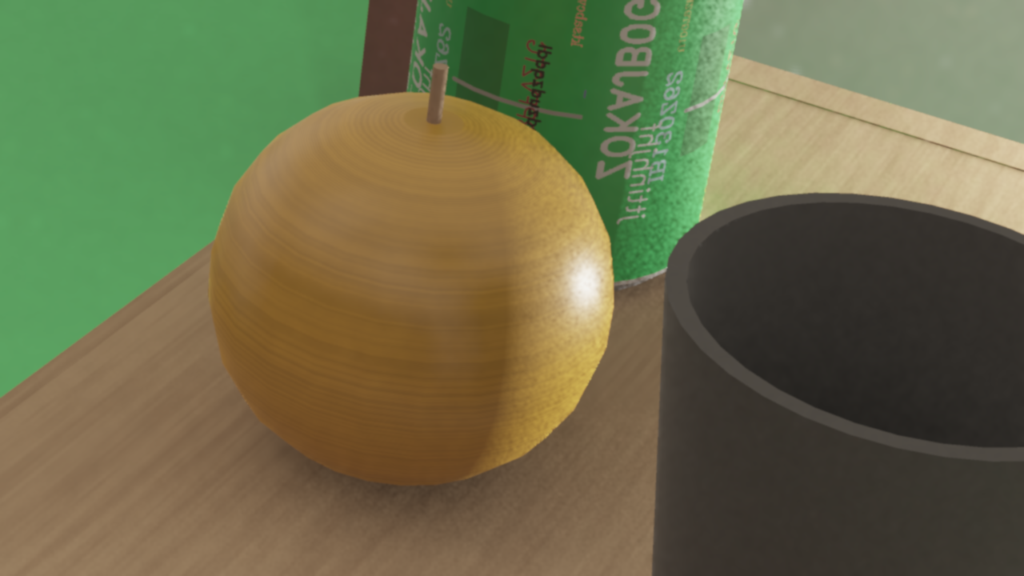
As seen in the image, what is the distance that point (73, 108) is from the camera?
331.0 centimetres

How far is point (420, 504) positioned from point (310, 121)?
0.070 m

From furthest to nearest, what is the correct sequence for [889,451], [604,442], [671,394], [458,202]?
[604,442], [458,202], [671,394], [889,451]

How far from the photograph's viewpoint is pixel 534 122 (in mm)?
444

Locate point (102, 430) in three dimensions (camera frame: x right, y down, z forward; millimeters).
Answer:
(-73, 26, 404)

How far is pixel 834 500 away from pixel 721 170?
0.800ft

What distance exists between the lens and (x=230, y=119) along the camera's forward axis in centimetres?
334.7

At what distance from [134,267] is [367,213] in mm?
2621

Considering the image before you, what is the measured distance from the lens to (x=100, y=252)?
116.73 inches

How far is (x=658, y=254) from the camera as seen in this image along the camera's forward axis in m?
0.468

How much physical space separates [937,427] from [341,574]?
0.102 m

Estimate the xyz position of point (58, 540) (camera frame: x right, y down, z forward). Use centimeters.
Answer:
(-7.5, 4.2, 37.5)

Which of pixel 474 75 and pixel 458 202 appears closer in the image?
pixel 458 202

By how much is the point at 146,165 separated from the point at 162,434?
2.828 metres

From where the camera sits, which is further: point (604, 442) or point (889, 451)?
point (604, 442)

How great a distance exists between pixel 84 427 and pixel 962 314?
0.521ft

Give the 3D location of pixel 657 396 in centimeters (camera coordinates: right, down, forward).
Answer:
(2.8, 2.1, 43.8)

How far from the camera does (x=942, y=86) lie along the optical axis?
3.255 meters

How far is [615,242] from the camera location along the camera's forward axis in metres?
0.459

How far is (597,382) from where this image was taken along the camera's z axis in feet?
1.443

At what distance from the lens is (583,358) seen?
0.382 meters

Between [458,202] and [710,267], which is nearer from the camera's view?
[710,267]

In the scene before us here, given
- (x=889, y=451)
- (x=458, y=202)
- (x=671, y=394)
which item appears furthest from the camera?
(x=458, y=202)
